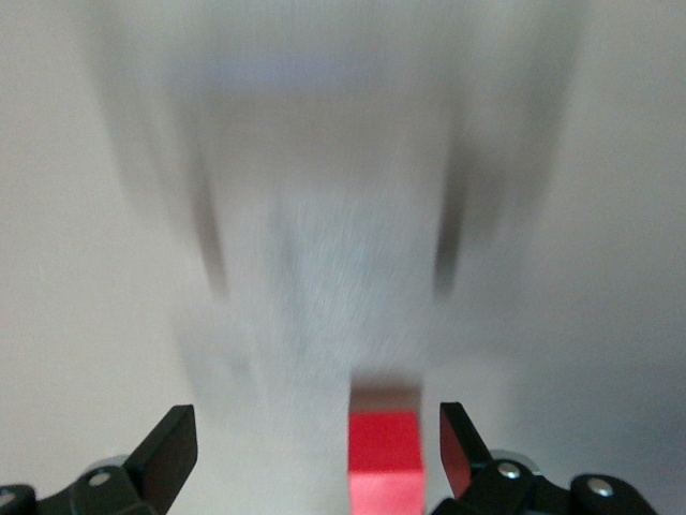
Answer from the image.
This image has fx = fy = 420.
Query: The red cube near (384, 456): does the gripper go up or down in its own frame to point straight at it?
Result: down
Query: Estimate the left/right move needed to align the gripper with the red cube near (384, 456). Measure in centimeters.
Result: right 2.9 cm
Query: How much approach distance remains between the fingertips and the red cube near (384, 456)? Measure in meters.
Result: approximately 0.028 m
